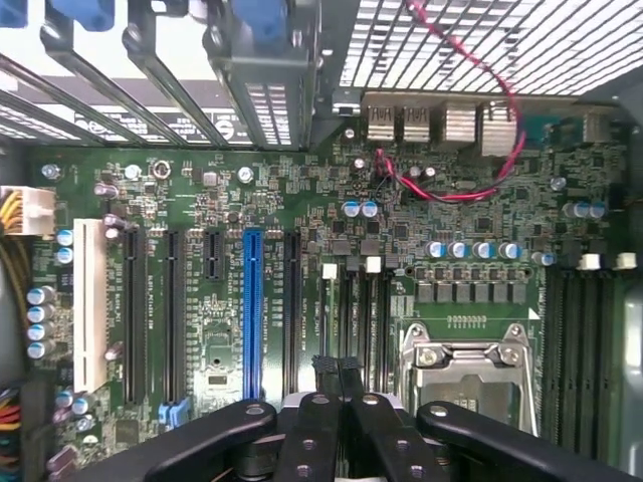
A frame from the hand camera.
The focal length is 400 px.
the point at 463,51 depth (from camera)	10.7 centimeters
distance the processor socket at 468,367 to the point at 217,72	18.6 centimeters
dist the point at 400,145 to the point at 420,121	1.8 centimeters
the processor socket at 468,367 range from camera	21.1 centimeters
farther item, the point at 217,72 vs the point at 420,121	the point at 420,121
lens-to-point at 43,373 distance	20.3 centimeters
the point at 116,321 range from camera	20.8 centimeters
